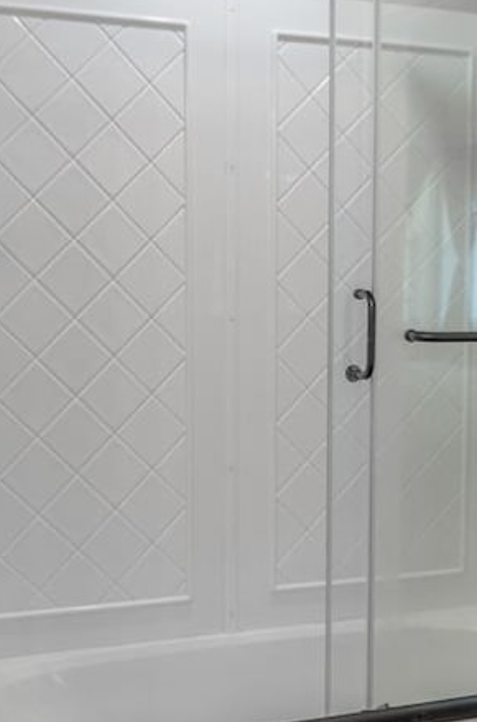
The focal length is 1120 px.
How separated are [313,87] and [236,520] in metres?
1.08

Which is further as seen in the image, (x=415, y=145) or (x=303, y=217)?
(x=303, y=217)

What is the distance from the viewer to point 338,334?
2279 millimetres

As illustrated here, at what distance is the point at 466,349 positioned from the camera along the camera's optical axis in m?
2.18

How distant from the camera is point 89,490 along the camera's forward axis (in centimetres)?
266

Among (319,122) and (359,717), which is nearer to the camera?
(359,717)

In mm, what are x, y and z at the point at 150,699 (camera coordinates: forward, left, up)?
(2470, 195, -752)

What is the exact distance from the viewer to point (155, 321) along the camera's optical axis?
2.69 m

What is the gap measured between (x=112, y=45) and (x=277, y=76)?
1.34ft

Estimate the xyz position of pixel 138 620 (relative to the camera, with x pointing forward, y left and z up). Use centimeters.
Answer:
(269, 24, -63)

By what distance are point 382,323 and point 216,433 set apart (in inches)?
29.4

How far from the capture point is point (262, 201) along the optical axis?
8.98 ft

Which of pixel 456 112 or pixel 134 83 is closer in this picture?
pixel 456 112

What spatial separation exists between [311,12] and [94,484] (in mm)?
1252

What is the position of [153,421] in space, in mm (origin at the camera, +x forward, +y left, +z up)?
(2702, 204, -148)

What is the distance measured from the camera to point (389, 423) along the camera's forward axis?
84.1 inches

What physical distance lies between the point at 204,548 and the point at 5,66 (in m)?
1.22

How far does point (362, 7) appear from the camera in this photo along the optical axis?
6.78 ft

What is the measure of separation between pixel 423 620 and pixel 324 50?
1414 millimetres

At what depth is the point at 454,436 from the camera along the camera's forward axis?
7.20ft

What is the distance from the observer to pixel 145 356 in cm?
268
